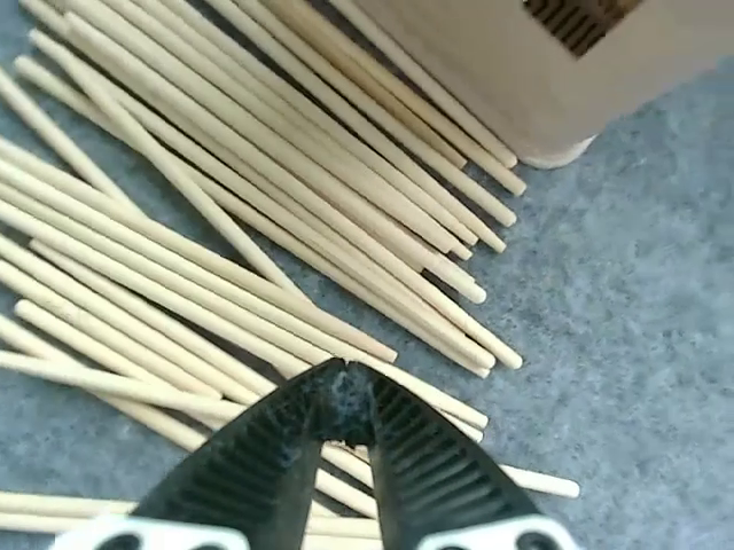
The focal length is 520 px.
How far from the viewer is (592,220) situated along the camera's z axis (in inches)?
7.68

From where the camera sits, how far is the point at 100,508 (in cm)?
16.3

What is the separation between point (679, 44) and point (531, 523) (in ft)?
0.34

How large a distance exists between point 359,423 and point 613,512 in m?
0.13

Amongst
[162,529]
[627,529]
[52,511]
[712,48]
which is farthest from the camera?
[627,529]

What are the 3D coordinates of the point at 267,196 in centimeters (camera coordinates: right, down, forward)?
(-3.8, -2.7, 17.6)

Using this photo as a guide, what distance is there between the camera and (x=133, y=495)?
0.547 ft

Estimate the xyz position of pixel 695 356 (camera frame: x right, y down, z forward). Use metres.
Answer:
(0.119, 0.031, 0.196)

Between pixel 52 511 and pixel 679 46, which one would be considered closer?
pixel 679 46

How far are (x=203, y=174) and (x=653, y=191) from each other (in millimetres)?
166

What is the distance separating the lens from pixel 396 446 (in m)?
0.10

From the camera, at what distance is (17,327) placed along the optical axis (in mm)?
163

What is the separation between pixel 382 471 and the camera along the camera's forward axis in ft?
0.31

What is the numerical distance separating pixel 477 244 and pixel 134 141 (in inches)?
4.81

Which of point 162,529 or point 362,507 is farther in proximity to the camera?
point 362,507

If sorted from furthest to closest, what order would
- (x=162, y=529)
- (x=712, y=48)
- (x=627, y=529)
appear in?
(x=627, y=529) → (x=712, y=48) → (x=162, y=529)

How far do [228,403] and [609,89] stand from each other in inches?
5.77

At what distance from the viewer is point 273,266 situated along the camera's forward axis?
0.566 ft

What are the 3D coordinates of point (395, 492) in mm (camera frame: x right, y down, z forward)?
(2, 37, 88)

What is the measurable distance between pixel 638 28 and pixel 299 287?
0.12m

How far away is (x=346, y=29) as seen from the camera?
189mm

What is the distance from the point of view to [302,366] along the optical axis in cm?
17.2
